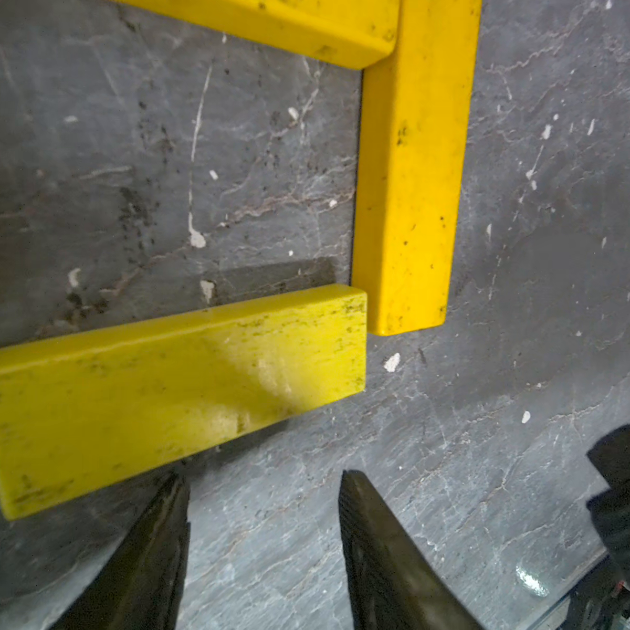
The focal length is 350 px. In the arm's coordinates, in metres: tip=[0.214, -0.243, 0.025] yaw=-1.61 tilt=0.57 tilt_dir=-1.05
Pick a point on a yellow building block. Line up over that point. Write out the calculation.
Yellow building block: pixel (415, 90)
Going straight down, the gripper lands at: (244, 471)
Error right in the image ~ 0.041 m
Error up in the image ~ 0.101 m
Image right, in the arm's axes = (cos(yaw), sin(yaw)) = (cos(-1.61), sin(-1.61)) = (-0.039, -0.999)
Image up, in the arm's axes = (-sin(yaw), cos(yaw)) = (0.999, -0.039)
Move = error right * image right + error up * image up = 0.041 * (-0.039, -0.999) + 0.101 * (0.999, -0.039) = (0.099, -0.045) m
New position = tip + move = (0.214, -0.243) + (0.099, -0.045) = (0.313, -0.288) m
Distance to move = sqrt(0.099**2 + (-0.045)**2) = 0.109 m
Lined up to begin with (within 0.02 m)? 0.109 >= 0.02, so no
